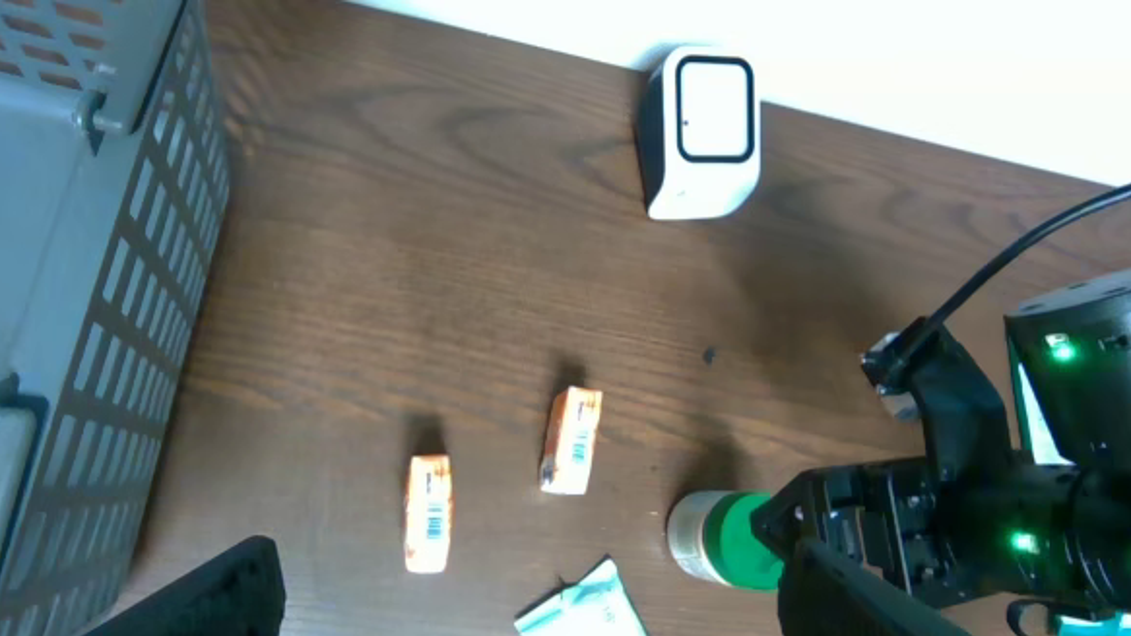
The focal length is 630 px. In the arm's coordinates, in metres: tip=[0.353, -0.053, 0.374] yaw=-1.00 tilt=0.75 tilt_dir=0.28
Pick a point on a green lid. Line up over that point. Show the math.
Green lid: at (743, 561)
Going straight down, the gripper lands at: (383, 523)
Error right in the picture ≈ 0.232 m
Error up in the picture ≈ -0.022 m
Picture right, in the arm's axes = (cos(yaw), sin(yaw)) = (cos(-1.00), sin(-1.00)) = (0.540, -0.841)
Picture up, in the arm's axes = (-sin(yaw), cos(yaw)) = (0.841, 0.540)
Move = error right × picture right + error up × picture up = 0.232 × (0.540, -0.841) + (-0.022) × (0.841, 0.540) = (0.107, -0.207) m
Goal = tip + move = (0.353, -0.053) + (0.107, -0.207) = (0.460, -0.260) m
Distance to move = √(0.107² + (-0.207)²) = 0.233 m
Lined up to begin with (within 0.02 m)? 0.233 ≥ 0.02, so no
